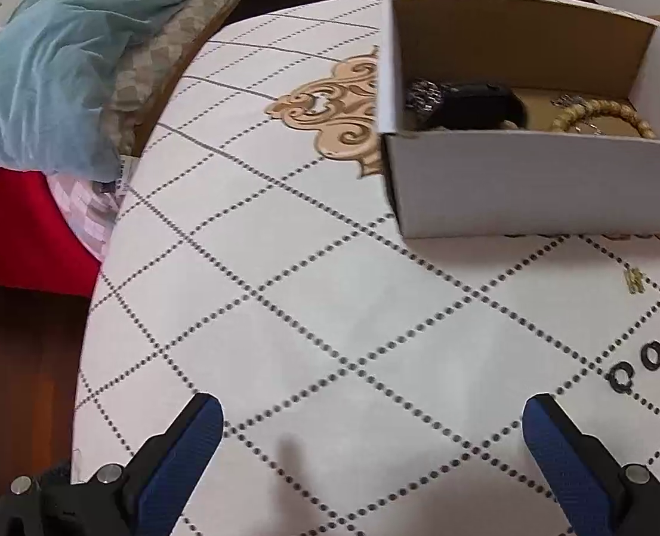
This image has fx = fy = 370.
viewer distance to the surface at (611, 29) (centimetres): 13.4
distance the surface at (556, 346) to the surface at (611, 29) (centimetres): 19.3
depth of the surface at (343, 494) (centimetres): 12.9
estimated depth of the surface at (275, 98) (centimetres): 24.5
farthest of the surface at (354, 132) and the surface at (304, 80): surface at (304, 80)
